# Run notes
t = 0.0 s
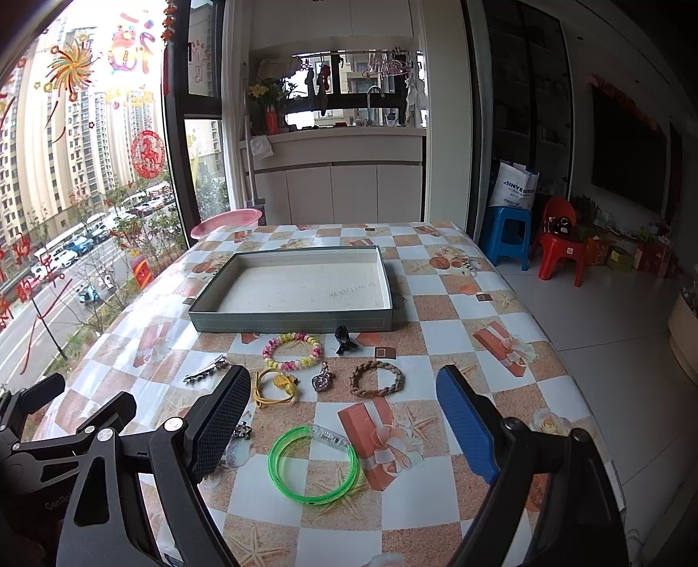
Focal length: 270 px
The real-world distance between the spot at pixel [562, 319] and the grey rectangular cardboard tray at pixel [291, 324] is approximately 1573 millimetres.
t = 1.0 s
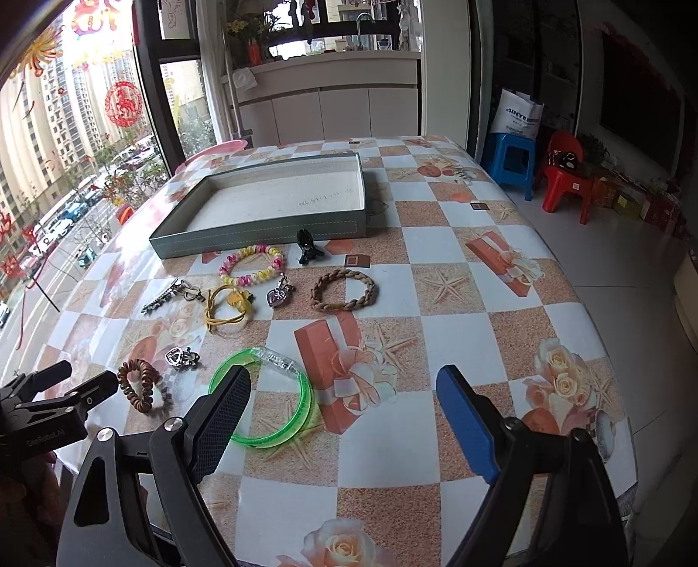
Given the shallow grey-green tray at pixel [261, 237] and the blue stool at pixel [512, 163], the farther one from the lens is the blue stool.
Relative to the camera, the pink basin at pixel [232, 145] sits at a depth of 1174 millimetres.
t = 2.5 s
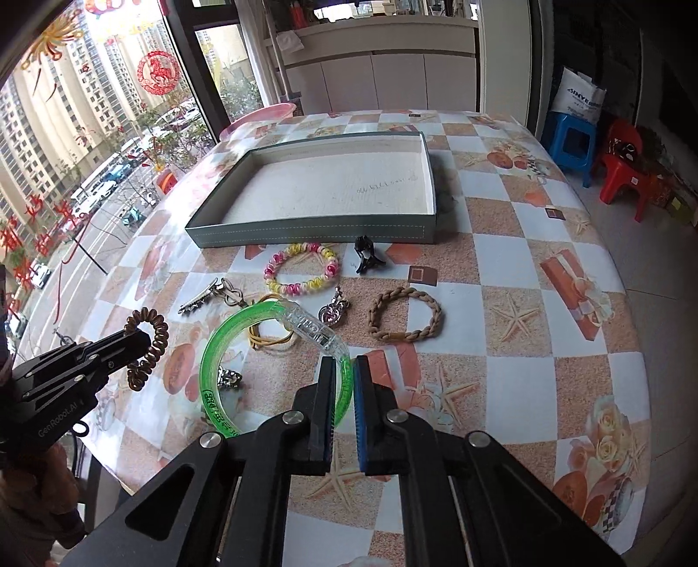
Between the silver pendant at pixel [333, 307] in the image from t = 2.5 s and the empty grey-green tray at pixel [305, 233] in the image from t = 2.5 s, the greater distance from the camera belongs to the empty grey-green tray.
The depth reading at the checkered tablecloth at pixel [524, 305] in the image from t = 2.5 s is 192 millimetres.
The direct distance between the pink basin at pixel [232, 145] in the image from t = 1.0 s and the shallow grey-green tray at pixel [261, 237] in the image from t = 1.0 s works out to 1249 millimetres.
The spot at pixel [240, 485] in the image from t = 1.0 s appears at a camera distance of 136 millimetres.
